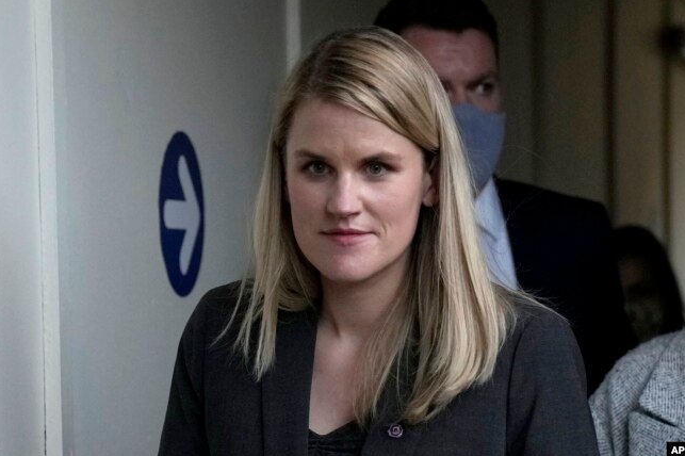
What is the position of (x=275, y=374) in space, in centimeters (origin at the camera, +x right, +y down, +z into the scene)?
(-10, 23, 383)

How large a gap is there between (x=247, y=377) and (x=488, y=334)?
1.43 ft

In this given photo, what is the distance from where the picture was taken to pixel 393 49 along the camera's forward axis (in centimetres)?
367

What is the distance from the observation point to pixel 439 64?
549 centimetres

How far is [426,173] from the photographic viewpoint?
3744mm

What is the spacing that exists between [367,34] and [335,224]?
0.35 meters

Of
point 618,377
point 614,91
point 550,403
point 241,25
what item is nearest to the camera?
point 550,403

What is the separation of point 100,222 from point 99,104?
0.23 meters

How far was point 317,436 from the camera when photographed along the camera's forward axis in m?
3.66

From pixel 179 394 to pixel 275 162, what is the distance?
407mm

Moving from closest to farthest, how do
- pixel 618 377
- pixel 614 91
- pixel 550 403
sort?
pixel 550 403 < pixel 618 377 < pixel 614 91

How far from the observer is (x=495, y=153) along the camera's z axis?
5.55 m

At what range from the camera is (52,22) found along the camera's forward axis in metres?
4.46

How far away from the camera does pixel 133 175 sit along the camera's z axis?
16.6ft

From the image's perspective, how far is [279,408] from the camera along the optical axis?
3740mm

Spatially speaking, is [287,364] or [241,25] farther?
[241,25]

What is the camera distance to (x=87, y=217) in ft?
15.4

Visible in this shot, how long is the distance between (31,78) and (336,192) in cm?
106

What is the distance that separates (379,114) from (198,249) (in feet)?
7.53

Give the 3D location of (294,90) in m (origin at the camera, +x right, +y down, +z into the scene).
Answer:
(-0.07, -0.21, 3.78)

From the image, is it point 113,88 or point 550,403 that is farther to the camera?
point 113,88

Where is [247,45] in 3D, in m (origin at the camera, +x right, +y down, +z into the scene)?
(-0.25, -0.47, 6.36)
